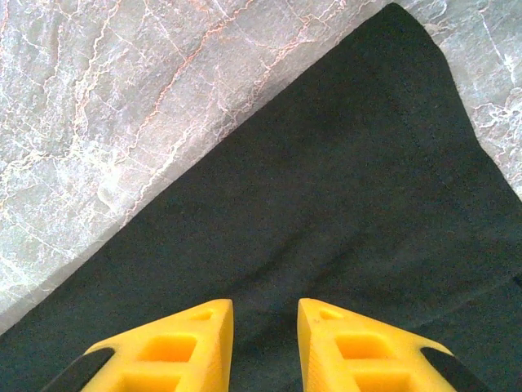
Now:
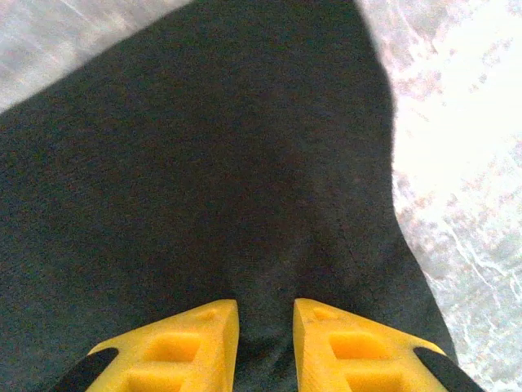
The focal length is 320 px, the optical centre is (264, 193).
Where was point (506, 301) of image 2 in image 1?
out of view
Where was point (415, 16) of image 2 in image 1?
[491, 96]
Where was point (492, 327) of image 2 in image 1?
out of view
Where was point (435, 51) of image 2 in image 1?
[504, 113]
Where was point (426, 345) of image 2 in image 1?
on the gripper
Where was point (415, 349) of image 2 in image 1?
on the gripper
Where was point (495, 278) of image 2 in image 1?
out of view
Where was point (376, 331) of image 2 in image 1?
on the gripper
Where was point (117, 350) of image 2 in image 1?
on the gripper
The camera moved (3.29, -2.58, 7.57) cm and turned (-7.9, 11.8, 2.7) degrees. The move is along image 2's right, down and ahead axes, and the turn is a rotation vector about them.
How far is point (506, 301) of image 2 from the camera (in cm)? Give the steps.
In image 1: out of view, so can't triangulate
Depth: about 11.5 cm
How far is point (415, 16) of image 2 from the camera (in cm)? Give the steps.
In image 1: (491, 96)
Lens distortion: small
Corrected for the turn = (491, 96) rotated by (7.9, -11.8, -2.7) degrees = (407, 51)
Disparity in y = 51 - 16 = 35 px
Pixels from centre = 51 - 193 = -142 px
Depth = (focal length * move down - pixels from centre * move ahead) / disparity = (320 * (-2.58) - (-142) * 7.57) / 35 = (-825.6 - (-1074.94)) / 35 = 249.34 / 35 = 7.1 cm
